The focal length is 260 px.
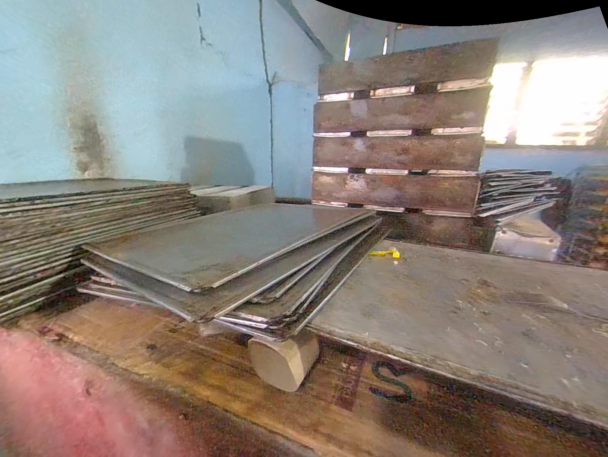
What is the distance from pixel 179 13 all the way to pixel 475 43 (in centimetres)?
102.2

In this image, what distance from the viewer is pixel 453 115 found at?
1.908 feet

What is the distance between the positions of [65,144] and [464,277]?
96.2cm

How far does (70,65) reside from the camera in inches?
26.16

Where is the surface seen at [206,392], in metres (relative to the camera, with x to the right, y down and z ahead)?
(-0.101, 0.170, 0.271)

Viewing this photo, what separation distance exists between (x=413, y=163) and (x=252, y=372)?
1.831 feet

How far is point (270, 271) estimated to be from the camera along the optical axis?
333 mm

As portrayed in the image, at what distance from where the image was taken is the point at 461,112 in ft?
1.886

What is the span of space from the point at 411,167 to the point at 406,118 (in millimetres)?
116

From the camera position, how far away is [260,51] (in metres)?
1.506

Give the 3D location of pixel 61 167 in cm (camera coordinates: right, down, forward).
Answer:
(-64.2, -16.1, 68.9)

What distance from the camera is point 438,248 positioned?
47.9 centimetres

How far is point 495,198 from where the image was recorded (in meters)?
0.581

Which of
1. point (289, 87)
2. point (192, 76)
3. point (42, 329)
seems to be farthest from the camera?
point (289, 87)

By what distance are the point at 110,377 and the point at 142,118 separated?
850 mm

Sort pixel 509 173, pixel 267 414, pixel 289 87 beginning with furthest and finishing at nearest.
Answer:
1. pixel 289 87
2. pixel 509 173
3. pixel 267 414

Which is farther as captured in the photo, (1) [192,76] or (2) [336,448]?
(1) [192,76]

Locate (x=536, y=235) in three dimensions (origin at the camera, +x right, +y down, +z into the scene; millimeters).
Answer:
(473, 14, 530)

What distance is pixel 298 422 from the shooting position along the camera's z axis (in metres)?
0.241

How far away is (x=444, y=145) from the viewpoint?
0.593m

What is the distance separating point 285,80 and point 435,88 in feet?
4.152

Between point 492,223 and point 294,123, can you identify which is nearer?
point 492,223

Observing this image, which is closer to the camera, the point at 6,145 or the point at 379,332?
the point at 379,332
